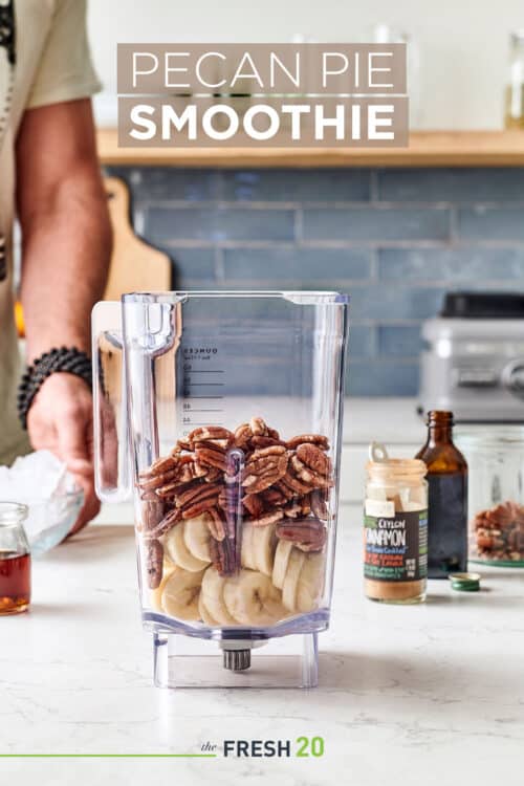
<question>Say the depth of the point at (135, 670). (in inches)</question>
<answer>about 43.0 in</answer>
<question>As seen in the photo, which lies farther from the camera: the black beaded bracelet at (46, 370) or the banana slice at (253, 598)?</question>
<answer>the black beaded bracelet</answer>
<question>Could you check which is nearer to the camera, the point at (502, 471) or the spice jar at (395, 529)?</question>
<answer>the spice jar at (395, 529)</answer>
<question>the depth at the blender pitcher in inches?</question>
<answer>about 41.0 in</answer>
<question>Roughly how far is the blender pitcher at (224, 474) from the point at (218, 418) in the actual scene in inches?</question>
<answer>about 1.7 in</answer>
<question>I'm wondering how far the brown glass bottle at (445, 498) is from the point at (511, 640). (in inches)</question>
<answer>about 7.2 in</answer>
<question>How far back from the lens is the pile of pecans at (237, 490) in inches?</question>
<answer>about 40.9 in</answer>
